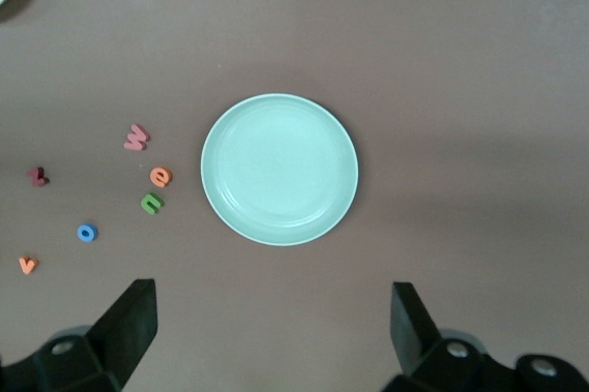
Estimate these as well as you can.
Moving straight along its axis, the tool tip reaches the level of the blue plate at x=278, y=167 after 36 centimetres.
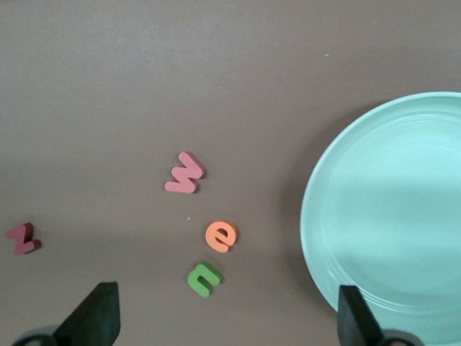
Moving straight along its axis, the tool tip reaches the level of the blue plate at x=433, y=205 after 13 centimetres.
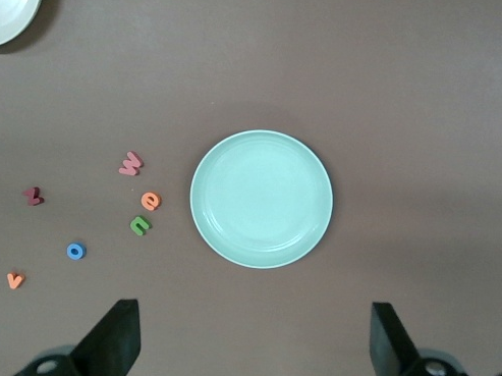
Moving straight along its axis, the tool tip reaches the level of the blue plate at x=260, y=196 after 40 centimetres.
